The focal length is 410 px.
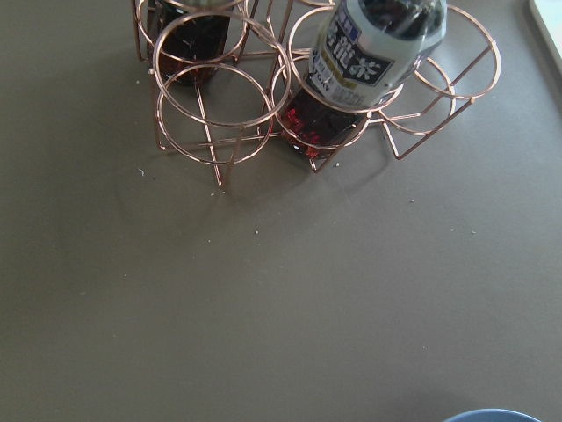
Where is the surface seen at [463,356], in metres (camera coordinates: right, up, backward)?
(0.160, -0.126, -0.359)

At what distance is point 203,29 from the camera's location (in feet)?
0.966

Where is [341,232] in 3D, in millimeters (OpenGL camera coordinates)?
(53, -17, -365)

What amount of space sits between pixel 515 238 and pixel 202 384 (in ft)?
1.076

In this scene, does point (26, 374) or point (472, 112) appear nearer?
point (26, 374)

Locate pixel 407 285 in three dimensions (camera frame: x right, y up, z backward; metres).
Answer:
(0.113, -0.064, -0.366)

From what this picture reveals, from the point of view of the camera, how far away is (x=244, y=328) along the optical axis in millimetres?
322

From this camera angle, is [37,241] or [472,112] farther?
[472,112]

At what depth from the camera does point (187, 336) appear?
310mm

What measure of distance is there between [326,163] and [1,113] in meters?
0.266

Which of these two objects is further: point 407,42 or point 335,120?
point 335,120

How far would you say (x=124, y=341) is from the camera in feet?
0.979

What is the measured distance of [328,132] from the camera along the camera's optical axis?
31.1 cm

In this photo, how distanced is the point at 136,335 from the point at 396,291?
0.218m

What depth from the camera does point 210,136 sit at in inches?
14.19

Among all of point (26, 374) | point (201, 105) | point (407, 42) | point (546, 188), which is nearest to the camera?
point (407, 42)

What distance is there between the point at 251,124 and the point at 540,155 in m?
0.358

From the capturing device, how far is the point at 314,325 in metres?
0.336

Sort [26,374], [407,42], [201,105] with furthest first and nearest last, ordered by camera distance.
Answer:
[201,105], [26,374], [407,42]

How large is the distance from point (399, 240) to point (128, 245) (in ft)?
0.773

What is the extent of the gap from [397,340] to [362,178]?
0.488ft

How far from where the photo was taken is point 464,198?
0.408m

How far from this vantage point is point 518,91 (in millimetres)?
467
